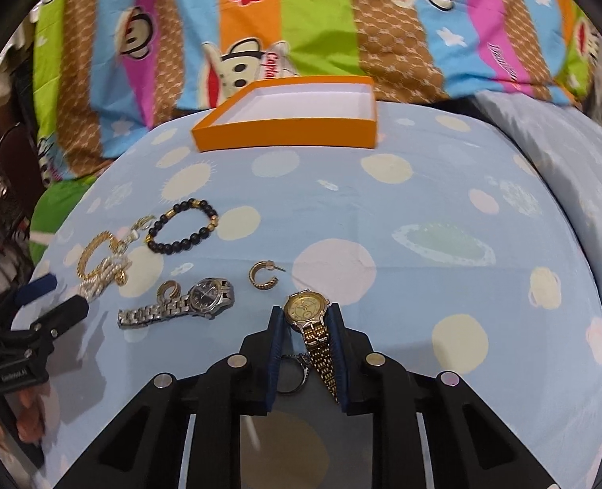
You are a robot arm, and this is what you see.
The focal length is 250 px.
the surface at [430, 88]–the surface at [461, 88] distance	6.0 centimetres
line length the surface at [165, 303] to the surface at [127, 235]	10.8 centimetres
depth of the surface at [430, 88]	31.2 centimetres
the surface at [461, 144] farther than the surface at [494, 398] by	14.4 centimetres
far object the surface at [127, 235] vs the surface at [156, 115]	the surface at [156, 115]
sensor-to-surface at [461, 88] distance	29.1 centimetres
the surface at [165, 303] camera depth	14.1 centimetres
